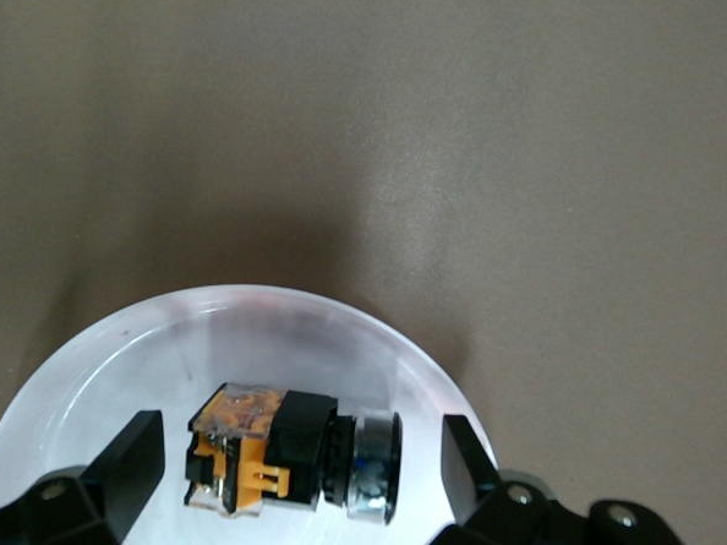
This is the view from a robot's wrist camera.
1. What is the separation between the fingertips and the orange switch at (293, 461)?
2.1 centimetres, roughly.
